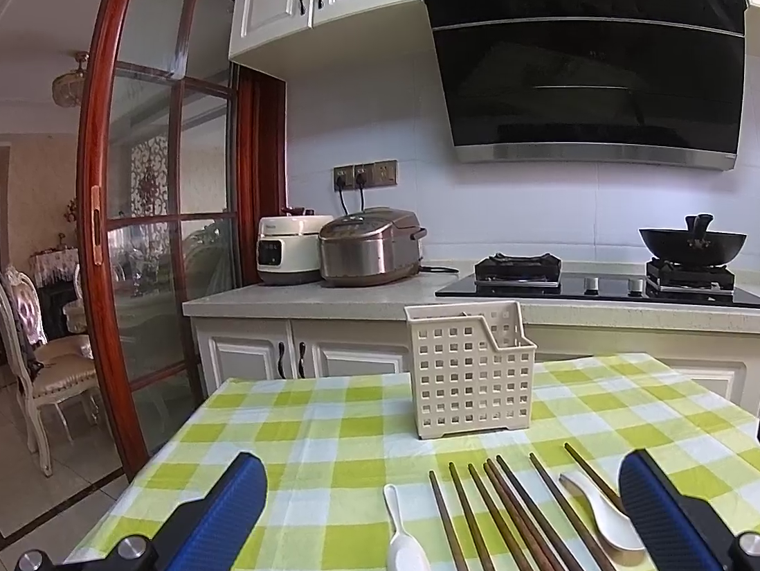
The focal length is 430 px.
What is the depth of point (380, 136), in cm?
141.2
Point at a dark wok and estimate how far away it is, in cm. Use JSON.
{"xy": [696, 247], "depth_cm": 86.2}
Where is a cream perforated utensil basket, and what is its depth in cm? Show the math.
Location: (473, 353)
Endpoints: (411, 373), (534, 363)
Span in the image = √((534 − 411)² + (373 − 363)²) = 123 px
True span ≈ 14.5 cm
Distance = focal length × true span / span in the image = 430 × 14.5 / 123 = 50.7 cm
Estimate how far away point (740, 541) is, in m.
0.06
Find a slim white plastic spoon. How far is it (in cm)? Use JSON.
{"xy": [408, 566], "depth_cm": 27.8}
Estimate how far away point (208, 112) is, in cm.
125.9
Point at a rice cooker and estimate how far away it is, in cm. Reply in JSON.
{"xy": [285, 238], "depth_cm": 124.7}
